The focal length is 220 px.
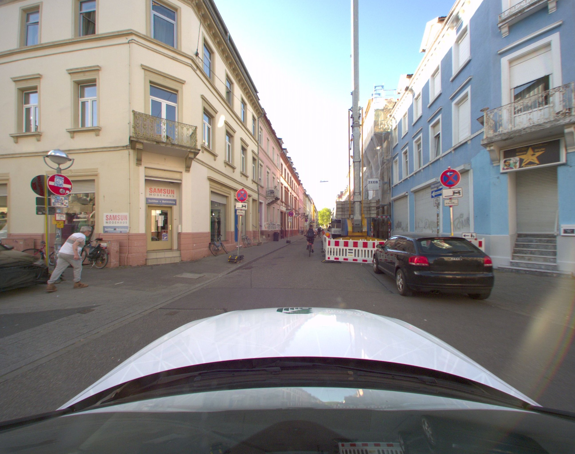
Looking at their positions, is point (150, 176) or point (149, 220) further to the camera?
point (149, 220)

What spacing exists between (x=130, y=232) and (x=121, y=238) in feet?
1.39

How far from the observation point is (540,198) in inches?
301

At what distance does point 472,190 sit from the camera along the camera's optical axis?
28.9ft

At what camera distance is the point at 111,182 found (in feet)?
28.1

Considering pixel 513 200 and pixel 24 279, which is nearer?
pixel 24 279

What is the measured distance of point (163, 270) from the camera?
777 centimetres

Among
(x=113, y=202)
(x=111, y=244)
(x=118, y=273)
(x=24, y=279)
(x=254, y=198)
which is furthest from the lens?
(x=254, y=198)

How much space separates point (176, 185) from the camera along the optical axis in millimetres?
10096

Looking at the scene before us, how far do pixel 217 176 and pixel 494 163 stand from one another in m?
12.2

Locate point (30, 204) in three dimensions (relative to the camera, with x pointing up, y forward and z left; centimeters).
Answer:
(91, 923, 1118)

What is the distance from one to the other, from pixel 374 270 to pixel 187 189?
27.7ft

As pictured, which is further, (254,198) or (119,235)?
(254,198)

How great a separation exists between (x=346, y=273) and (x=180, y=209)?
25.3ft

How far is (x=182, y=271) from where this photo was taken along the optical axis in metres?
7.77

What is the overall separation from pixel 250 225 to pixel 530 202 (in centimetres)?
1531

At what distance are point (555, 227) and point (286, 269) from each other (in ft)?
28.6

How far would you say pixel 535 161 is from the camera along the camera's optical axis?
6.84m

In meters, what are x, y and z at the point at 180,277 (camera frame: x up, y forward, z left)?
(-1.66, 7.04, 3.64)

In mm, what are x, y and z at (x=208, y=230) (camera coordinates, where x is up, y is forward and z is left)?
(-260, 11109, 4297)

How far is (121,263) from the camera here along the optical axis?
836 cm

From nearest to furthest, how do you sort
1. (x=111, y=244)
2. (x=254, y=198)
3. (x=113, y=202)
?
(x=111, y=244), (x=113, y=202), (x=254, y=198)

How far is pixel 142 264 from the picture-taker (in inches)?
335
